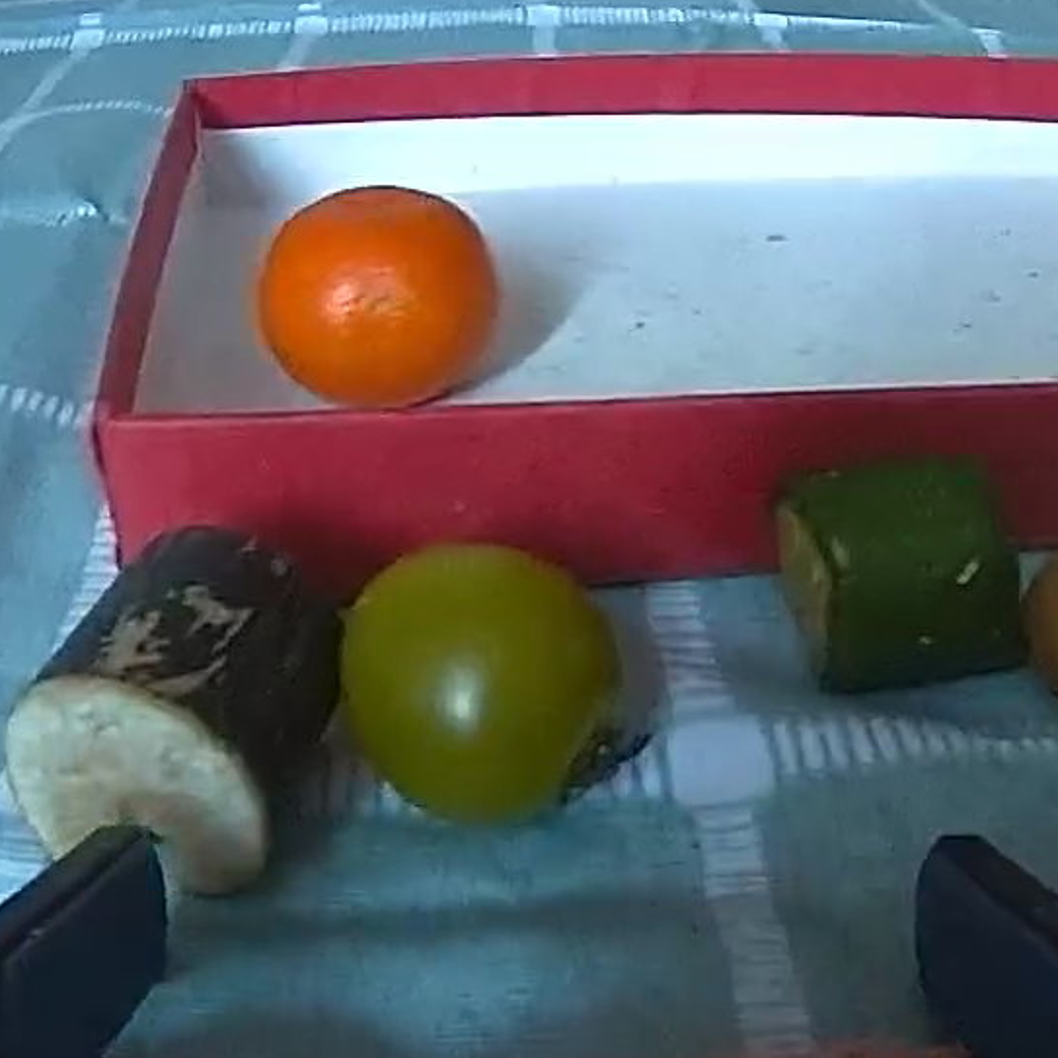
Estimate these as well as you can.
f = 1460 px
one word, left or right: which side of the green cylinder is the green tomato near 478,680 on in the picture? Answer: left
Which horizontal direction in the frame leads the red tray near 780,491 to the green tomato near 478,680? Answer: left
Direction in the image for moving the green tomato near 478,680 to the red tray near 780,491? Answer up or down. Answer: up
Considering only width, is the green tomato near 478,680 too wide to pass between fingers opened to 0.01 m? Reply YES or NO. Answer: YES
Is the green cylinder narrow enough to fit in a gripper that opens to 0.02 m? Reply YES or NO. Answer: NO
